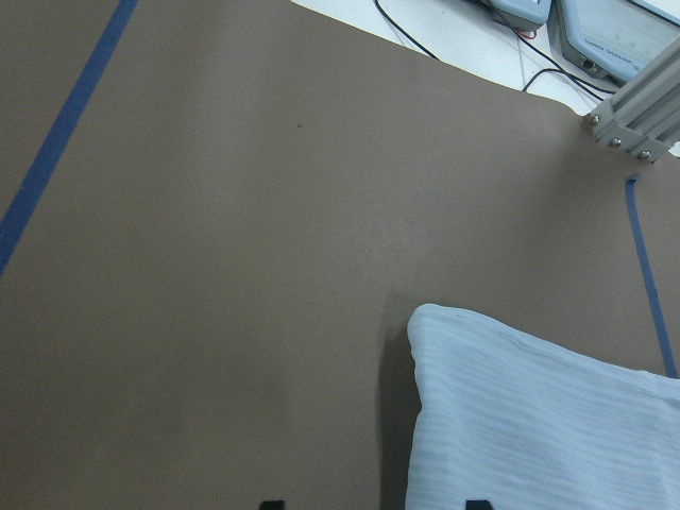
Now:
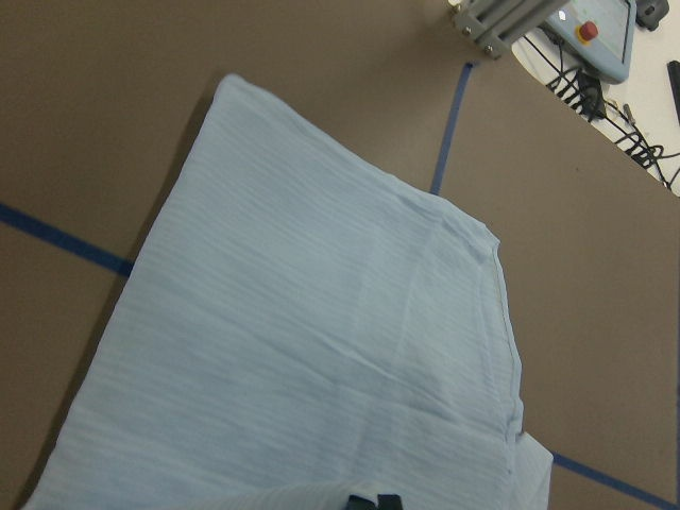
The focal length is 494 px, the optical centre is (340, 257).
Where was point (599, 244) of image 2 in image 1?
out of view
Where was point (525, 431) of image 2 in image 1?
out of view
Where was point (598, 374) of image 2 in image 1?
out of view
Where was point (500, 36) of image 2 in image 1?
[659, 138]
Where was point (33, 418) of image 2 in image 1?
out of view
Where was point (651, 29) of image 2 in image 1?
out of view
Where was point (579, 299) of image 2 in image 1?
out of view
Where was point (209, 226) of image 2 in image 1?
out of view
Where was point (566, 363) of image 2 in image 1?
out of view
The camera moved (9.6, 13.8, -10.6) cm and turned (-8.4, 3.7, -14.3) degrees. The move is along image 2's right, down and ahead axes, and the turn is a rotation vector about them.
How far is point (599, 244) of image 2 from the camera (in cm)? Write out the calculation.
Same point in image 1: out of view, so can't triangulate
Depth by eye ≈ 57.3 cm
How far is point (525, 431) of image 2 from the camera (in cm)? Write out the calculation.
Same point in image 1: out of view, so can't triangulate
Depth by eye ≈ 44.7 cm
